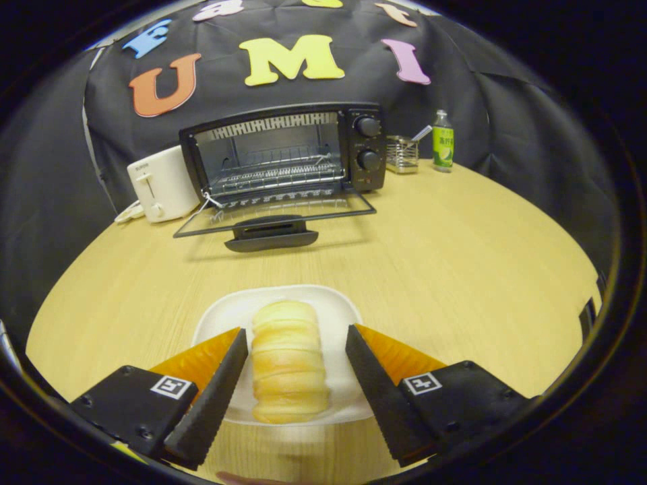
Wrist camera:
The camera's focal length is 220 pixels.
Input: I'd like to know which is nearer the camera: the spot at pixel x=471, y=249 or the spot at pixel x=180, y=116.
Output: The spot at pixel x=471, y=249.
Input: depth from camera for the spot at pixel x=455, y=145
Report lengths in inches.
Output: 28.9 inches.
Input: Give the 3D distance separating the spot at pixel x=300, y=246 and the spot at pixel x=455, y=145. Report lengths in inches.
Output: 35.6 inches.
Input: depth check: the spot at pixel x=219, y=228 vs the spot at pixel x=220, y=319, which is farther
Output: The spot at pixel x=219, y=228.
